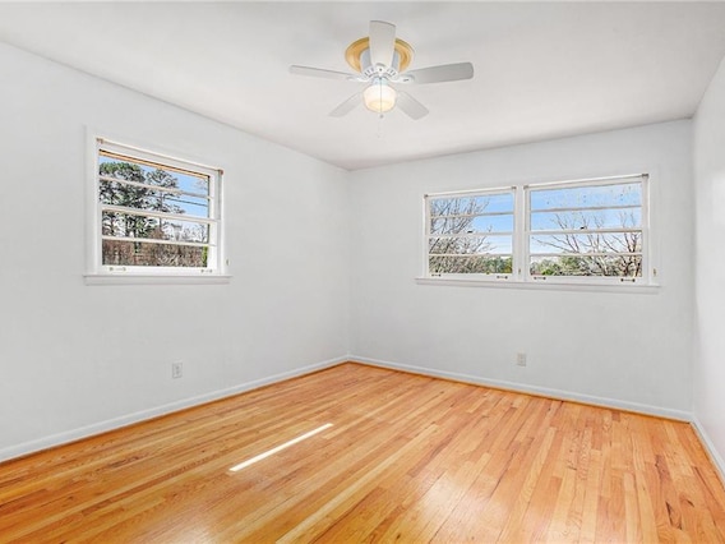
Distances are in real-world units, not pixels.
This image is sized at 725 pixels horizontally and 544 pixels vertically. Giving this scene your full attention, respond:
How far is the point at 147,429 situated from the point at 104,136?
6.93ft

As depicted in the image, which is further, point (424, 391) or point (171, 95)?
point (424, 391)

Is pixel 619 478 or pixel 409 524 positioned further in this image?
pixel 619 478

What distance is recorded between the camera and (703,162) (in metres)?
2.91

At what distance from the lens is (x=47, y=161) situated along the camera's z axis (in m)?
2.58

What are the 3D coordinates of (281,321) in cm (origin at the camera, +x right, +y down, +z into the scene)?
(-86, 52, 431)

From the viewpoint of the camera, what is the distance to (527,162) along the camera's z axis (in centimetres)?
408

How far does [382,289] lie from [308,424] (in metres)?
2.26

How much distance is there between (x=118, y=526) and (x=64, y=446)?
3.73ft

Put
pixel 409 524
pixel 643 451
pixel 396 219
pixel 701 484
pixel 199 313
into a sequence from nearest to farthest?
1. pixel 409 524
2. pixel 701 484
3. pixel 643 451
4. pixel 199 313
5. pixel 396 219

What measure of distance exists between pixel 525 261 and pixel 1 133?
4199 mm

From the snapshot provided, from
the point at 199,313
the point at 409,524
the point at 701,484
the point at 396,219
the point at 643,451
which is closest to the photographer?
the point at 409,524

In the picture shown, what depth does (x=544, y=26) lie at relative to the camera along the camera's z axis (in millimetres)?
2147

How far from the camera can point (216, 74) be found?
2720 mm

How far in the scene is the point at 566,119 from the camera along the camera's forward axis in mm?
3433

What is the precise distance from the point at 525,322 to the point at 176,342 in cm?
321

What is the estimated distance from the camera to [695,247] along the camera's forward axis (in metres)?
3.26

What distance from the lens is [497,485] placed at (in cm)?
224

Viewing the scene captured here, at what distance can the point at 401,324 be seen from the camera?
4.88 meters

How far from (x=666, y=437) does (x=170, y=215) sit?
4.13 metres

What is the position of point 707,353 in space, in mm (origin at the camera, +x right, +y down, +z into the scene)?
(2386, 561, 2858)

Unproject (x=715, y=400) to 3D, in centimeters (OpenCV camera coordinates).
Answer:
(224, 82, 263)

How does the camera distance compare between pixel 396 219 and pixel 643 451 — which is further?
pixel 396 219
